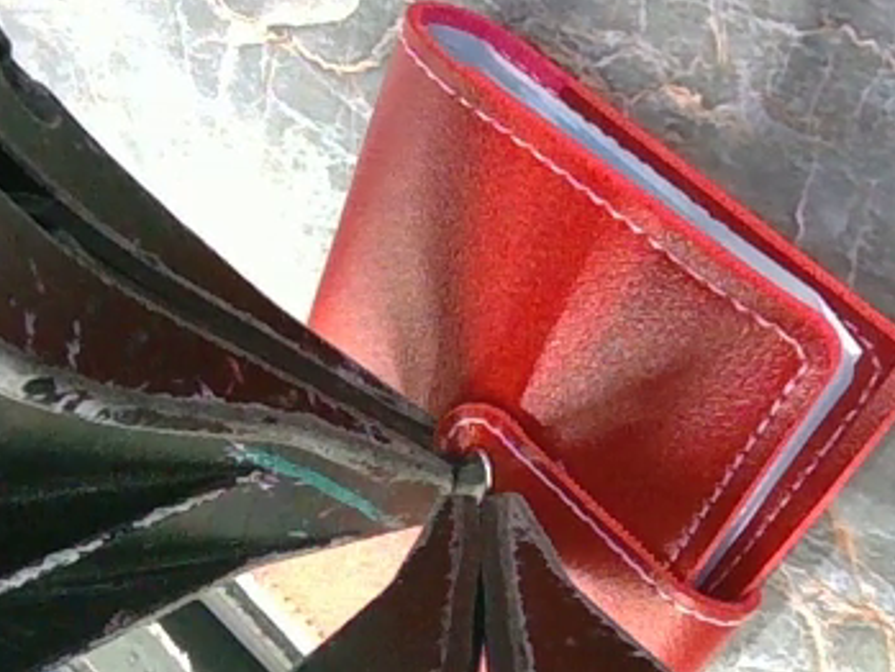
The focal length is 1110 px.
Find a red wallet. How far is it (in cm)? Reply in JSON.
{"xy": [632, 347], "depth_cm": 13.4}
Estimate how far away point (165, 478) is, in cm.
12.4
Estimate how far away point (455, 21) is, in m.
0.147
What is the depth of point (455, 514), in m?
0.133
